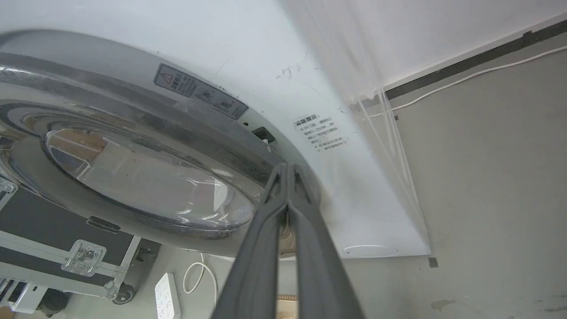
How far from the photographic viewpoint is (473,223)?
0.458 metres

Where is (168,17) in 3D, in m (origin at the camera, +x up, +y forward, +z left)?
(0.080, 0.123, 0.065)

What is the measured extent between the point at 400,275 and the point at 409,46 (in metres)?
0.601

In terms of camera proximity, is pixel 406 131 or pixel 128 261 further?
pixel 128 261

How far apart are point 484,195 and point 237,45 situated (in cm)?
60.8

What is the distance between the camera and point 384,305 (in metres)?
0.470

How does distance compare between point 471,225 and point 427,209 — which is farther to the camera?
point 427,209

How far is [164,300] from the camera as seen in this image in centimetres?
86.3

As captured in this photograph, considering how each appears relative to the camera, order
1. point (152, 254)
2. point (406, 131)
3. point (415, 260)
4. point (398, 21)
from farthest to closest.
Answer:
point (152, 254), point (406, 131), point (398, 21), point (415, 260)

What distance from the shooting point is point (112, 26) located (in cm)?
12.6

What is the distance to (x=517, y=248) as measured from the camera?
39.2 centimetres

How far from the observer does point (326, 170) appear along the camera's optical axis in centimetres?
20.9

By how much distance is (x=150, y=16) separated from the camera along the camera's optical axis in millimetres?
123

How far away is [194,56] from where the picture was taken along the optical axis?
14.0 centimetres

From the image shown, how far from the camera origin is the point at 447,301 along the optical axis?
1.357 ft

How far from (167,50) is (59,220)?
3.527 feet

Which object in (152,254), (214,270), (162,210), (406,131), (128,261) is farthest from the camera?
(152,254)

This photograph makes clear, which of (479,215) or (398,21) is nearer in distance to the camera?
(479,215)

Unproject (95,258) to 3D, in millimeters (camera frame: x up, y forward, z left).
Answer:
(-422, 876, 775)

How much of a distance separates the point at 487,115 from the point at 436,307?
49.6 centimetres

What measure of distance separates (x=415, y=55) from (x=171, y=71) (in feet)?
2.327

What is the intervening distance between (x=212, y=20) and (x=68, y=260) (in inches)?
44.54

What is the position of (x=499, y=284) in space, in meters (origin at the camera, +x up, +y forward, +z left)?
(-0.238, 0.381, -0.404)
